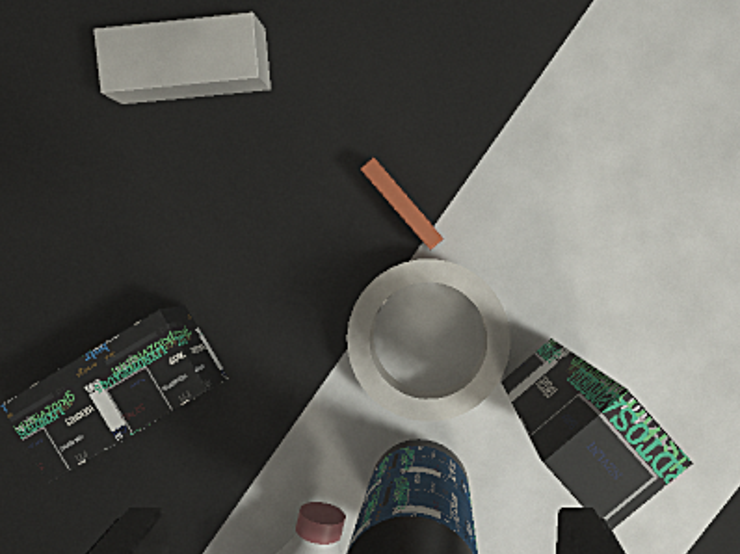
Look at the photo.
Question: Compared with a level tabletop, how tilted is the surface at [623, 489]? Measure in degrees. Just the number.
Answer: 0

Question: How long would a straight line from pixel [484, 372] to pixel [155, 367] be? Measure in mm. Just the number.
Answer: 209

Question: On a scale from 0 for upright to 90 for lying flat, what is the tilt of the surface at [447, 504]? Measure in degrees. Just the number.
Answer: 0

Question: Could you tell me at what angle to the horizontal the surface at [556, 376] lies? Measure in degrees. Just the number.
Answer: 90

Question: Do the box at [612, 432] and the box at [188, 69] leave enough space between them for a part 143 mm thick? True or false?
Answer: True

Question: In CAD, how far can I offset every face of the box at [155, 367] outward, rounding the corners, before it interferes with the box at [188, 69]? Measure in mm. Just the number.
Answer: 140

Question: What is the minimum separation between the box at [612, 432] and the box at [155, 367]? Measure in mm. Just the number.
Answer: 189

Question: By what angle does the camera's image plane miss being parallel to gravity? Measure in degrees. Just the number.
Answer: 83

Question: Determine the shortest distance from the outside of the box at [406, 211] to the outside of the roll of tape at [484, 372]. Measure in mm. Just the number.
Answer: 6

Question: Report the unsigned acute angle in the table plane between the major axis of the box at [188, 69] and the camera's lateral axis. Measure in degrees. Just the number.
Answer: 5

